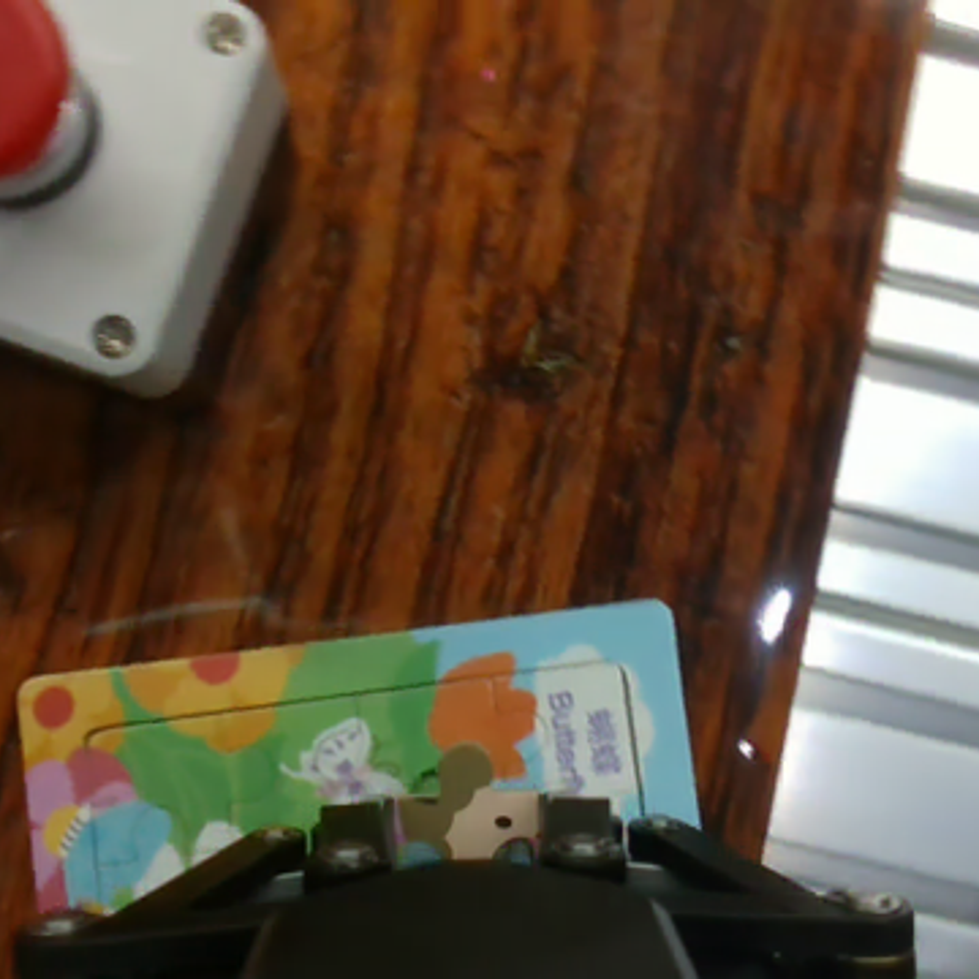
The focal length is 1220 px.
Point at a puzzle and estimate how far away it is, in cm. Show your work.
Position in the image: (197, 749)
Edges: (28, 800), (681, 714)
Size in the image = √((681 − 28)² + (800 − 714)²) = 659 px
Real size ≈ 14.7 cm
Distance = focal length × real size / size in the image = 1220 × 14.7 / 659 = 27.2 cm
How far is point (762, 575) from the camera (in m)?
0.29
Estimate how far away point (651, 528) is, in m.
0.29
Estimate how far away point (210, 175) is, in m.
0.22
